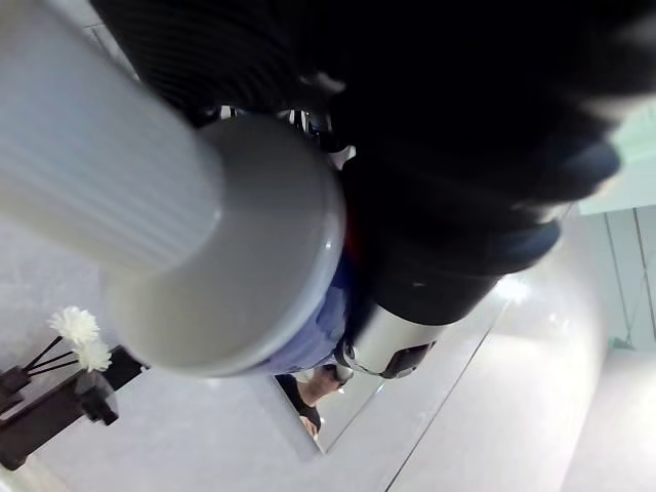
Is point (556, 172) more than 10cm from where the picture was taken?

No.

So how far away from us is point (226, 329) in this picture? Tell me briefly.

The distance between the lens and point (226, 329) is 6.6cm.

Need the farther of point (350, 323) and point (4, 341) from the camera. Tell me briefly.

Between point (350, 323) and point (4, 341), the object deeper in the scene is point (4, 341).

Point (201, 60) nearer to the lens than point (31, 127)?

No.

Depth of point (435, 377) from the viewer? Tell me briefly.

The camera is separated from point (435, 377) by 75.5cm.

Next, the distance between point (201, 60) and point (31, 127). Tell me briefly.

A straight line from point (201, 60) to point (31, 127) would be 3.3cm long.

Between point (226, 329) and point (556, 172), what's the distance? Tell me briefly.

Measured in 3D, the distance from point (226, 329) to point (556, 172) is 7.4cm.

